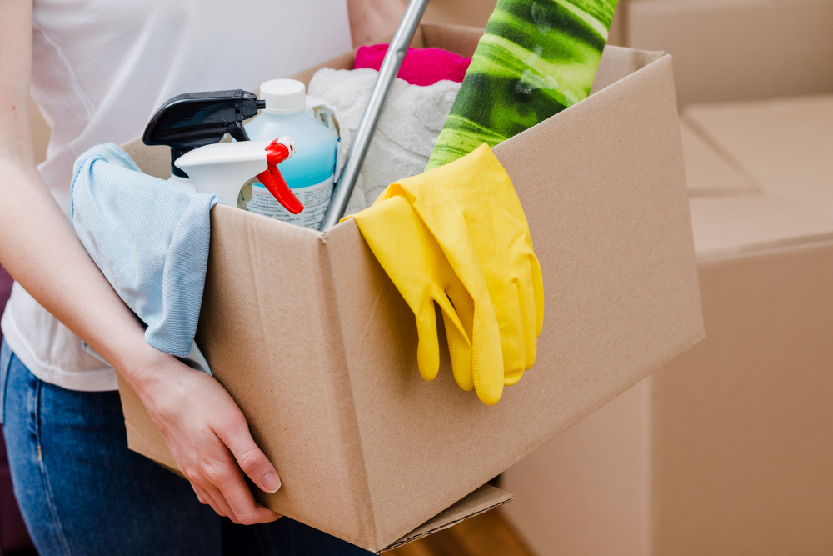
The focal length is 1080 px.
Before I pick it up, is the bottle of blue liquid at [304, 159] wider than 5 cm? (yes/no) Yes.
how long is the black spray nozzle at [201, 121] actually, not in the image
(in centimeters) 12.0
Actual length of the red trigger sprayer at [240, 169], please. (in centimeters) 9.7
